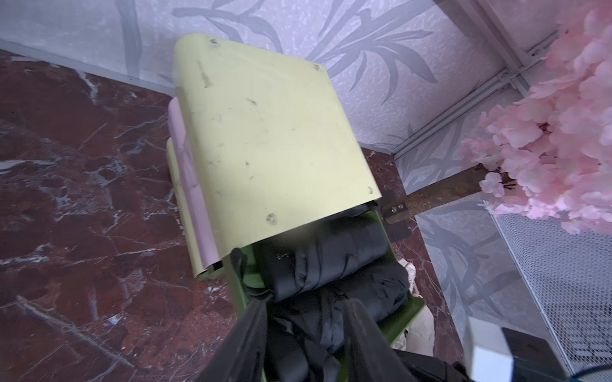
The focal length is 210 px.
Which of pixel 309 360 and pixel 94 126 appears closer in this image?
pixel 309 360

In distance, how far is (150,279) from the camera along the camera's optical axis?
0.957 feet

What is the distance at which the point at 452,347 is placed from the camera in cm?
54.9

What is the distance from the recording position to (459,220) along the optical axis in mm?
663

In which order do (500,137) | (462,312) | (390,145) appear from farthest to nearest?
(390,145), (462,312), (500,137)

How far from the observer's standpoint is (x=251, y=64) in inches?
8.63

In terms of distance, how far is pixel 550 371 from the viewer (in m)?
0.13

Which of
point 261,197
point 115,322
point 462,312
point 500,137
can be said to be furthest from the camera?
point 462,312

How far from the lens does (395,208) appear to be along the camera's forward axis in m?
0.57

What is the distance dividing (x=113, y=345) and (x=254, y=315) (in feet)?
0.96

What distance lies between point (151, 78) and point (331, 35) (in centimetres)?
36.5

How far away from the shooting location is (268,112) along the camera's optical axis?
20.8 cm

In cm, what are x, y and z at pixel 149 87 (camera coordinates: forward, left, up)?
(42.0, 30.4, 19.0)

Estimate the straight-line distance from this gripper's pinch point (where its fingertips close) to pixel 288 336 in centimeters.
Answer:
10.8

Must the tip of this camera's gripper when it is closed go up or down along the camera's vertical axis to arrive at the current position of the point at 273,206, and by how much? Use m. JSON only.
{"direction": "up", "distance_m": 0.038}

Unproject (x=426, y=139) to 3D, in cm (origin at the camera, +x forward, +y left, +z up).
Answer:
(75.5, -42.8, 16.8)

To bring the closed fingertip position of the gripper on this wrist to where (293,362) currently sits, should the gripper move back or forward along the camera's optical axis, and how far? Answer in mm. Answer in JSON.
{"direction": "forward", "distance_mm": 72}

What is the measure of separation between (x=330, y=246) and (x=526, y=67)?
0.69 meters

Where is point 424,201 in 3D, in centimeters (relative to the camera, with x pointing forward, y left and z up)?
(51.6, -28.9, -2.7)

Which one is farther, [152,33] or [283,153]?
[152,33]

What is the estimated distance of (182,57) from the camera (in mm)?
191

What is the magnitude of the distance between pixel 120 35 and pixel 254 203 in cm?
41.0

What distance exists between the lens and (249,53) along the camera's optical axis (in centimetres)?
22.2

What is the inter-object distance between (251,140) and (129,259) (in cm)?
25.1

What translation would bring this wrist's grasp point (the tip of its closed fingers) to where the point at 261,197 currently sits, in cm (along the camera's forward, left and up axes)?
(7.7, 3.5, 4.5)

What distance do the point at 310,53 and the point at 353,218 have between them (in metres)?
0.36

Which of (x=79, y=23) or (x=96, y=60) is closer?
(x=79, y=23)
